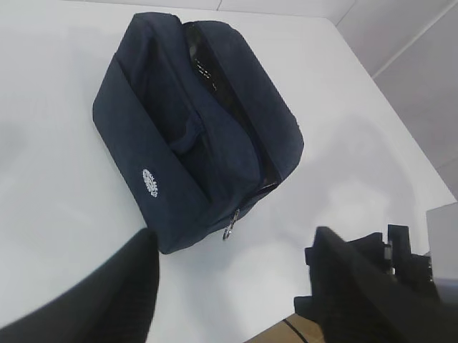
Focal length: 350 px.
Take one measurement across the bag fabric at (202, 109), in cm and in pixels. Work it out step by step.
Actual size ≈ 21.3 cm
Endpoints: (112, 156), (267, 76)
Size in pixels = √((267 - 112)² + (156 - 76)²) = 174 px
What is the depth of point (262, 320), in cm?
43.3
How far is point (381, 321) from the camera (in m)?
0.07
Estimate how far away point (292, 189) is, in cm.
55.7
